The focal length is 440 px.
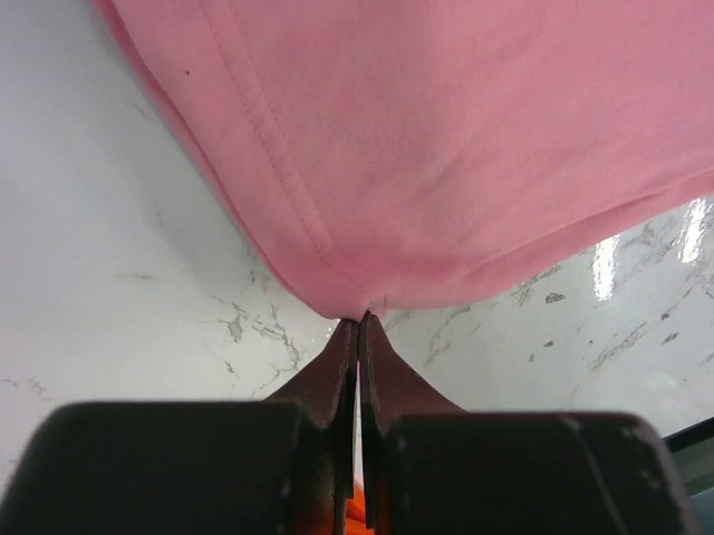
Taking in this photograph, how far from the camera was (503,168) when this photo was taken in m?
0.151

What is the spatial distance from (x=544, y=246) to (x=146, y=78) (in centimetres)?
15.1

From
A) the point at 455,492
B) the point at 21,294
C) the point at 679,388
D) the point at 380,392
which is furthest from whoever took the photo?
the point at 679,388

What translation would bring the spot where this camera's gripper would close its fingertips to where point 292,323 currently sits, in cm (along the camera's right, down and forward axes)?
(-2.6, 0.3, 2.4)

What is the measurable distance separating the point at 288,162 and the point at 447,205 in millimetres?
57

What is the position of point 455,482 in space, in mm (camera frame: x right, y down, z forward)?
(6, 15, 30)

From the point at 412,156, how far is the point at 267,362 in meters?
0.103

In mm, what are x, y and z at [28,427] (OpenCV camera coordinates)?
(-133, 63, 172)

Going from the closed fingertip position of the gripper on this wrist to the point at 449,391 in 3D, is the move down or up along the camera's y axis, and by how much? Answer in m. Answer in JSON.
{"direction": "down", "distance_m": 0.045}

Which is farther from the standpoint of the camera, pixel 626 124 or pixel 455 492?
pixel 626 124

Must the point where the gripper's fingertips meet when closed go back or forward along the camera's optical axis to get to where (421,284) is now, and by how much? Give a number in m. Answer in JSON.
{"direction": "forward", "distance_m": 0.022}

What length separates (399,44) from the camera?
12.0cm

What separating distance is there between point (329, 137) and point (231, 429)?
0.112 meters

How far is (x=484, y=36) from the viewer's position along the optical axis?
0.408 feet

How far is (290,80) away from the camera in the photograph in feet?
0.394

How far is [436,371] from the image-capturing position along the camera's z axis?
0.707ft

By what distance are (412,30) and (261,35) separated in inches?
1.59

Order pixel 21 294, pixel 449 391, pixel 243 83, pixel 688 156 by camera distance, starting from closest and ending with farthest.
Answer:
pixel 243 83
pixel 21 294
pixel 688 156
pixel 449 391

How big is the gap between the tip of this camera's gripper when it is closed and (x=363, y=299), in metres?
0.016

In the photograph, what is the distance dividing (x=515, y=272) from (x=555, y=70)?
0.079 meters

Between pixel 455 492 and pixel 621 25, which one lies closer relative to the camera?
pixel 455 492

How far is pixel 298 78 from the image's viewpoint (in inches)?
4.73

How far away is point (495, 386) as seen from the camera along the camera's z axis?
236 mm

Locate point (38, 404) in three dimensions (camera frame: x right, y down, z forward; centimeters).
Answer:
(-12.5, 5.2, 16.6)

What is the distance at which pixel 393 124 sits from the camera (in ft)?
0.437

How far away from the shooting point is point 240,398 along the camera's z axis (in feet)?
0.629

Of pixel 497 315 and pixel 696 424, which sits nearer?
pixel 497 315
